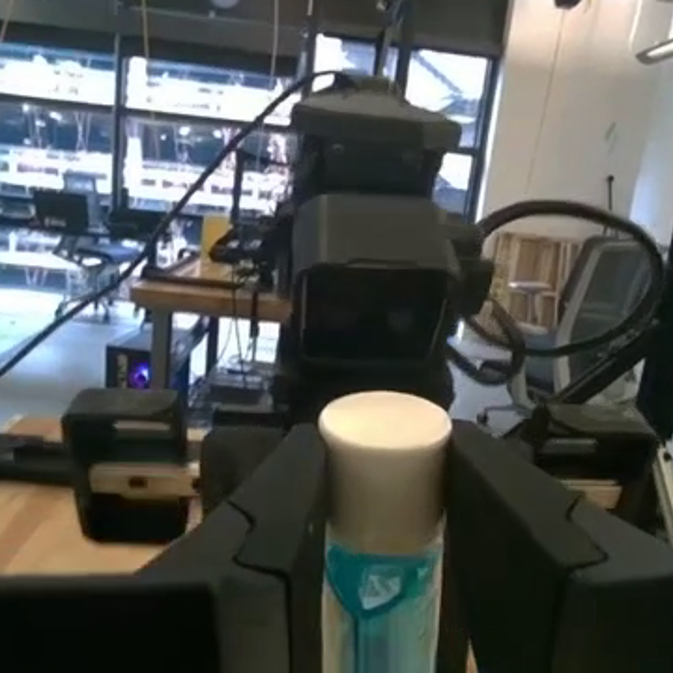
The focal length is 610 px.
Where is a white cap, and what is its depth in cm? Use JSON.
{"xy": [384, 429], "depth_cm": 9.8}
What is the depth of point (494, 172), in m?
4.333
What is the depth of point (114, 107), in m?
4.174
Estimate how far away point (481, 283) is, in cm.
20.0
